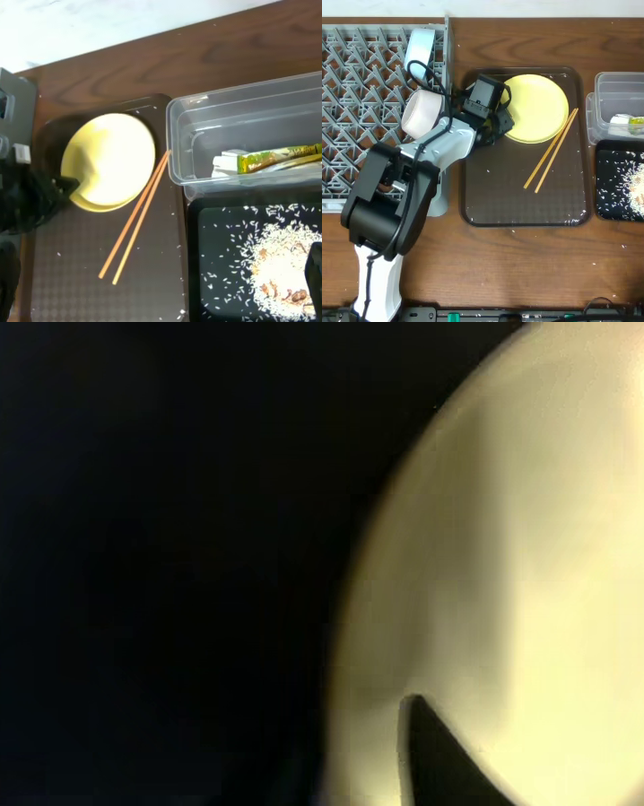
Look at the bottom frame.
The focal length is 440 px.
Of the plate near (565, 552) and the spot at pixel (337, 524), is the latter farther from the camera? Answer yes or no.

no

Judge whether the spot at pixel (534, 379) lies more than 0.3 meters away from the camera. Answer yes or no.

no

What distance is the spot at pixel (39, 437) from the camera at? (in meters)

0.070 meters

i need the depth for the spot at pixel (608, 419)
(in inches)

4.8 inches

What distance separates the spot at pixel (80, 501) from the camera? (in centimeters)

7.4 centimeters

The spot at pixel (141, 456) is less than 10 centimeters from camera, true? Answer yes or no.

yes

